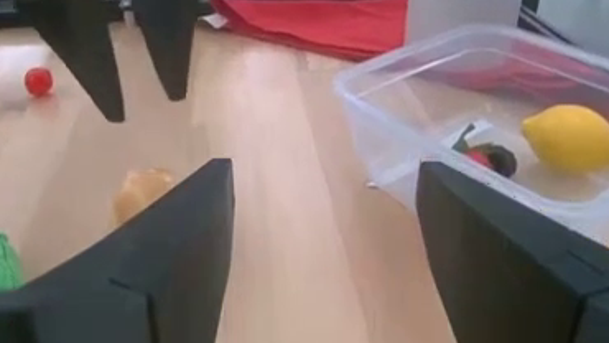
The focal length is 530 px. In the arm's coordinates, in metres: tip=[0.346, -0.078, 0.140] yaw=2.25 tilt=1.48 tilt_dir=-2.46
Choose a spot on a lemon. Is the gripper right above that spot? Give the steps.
Lemon: pixel (578, 144)
Spot straight below the gripper: below the image
Offset right in the image ~ 0.178 m
Offset up in the image ~ 0.201 m
Image right, in the arm's axes = (cos(yaw), sin(yaw)) = (cos(2.25), sin(2.25)) = (-0.628, 0.778)
Image up, in the arm's axes = (-sin(yaw), cos(yaw)) = (-0.778, -0.628)
Move = offset right * image right + offset up * image up = 0.178 * (-0.628, 0.778) + 0.201 * (-0.778, -0.628) = (-0.268, 0.012) m
Target = tip + move = (0.346, -0.078) + (-0.268, 0.012) = (0.078, -0.066) m
Distance to move = sqrt((-0.268)**2 + 0.012**2) = 0.268 m
Lined up (within 0.02 m)? 0.268 >= 0.02, so no
